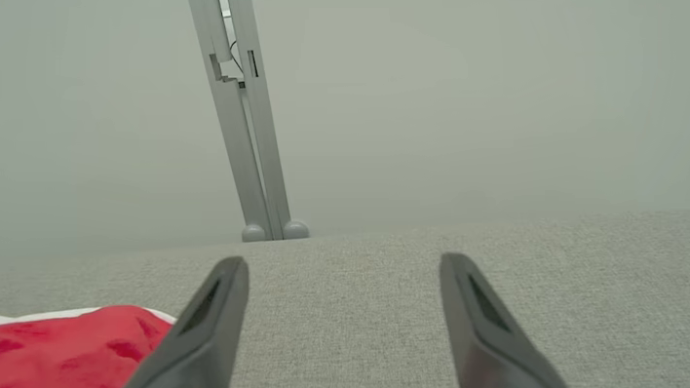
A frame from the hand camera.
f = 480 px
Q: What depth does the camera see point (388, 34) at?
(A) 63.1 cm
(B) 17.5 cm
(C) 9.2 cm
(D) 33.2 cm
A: A
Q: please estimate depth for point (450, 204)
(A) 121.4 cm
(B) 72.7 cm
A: B
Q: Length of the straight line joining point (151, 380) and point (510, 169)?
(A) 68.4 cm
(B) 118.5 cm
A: A
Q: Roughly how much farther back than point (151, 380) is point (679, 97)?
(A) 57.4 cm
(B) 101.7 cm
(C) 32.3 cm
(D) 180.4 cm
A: A
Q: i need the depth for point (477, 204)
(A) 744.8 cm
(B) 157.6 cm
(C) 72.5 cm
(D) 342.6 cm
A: C
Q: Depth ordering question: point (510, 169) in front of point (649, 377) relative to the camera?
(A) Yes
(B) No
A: B
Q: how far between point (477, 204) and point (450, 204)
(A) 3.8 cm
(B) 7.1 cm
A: A
